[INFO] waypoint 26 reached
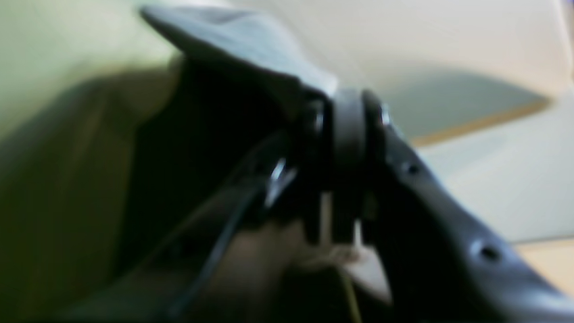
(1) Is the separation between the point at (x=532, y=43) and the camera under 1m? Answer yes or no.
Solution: Yes.
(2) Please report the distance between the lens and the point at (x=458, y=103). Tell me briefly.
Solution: About 0.716m from the camera.
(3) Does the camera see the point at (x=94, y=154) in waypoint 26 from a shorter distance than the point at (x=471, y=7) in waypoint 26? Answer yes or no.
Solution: Yes.
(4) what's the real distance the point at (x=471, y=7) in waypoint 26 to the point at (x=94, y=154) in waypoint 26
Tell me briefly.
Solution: Around 0.538m, point to point.
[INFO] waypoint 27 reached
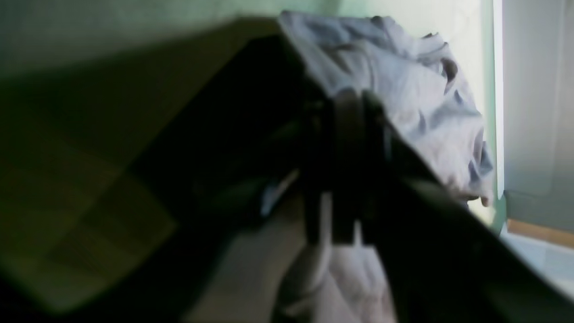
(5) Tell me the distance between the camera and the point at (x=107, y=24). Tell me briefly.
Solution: I'd estimate 0.178m.
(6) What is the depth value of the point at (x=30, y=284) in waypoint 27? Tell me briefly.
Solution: Around 0.174m.
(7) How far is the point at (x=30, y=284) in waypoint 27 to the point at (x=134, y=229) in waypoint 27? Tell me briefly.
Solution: ~0.046m
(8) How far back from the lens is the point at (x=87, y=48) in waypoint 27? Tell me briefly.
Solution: I'd estimate 0.174m.
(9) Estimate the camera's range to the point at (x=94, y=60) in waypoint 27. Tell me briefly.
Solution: The point at (x=94, y=60) in waypoint 27 sits about 0.177m away.
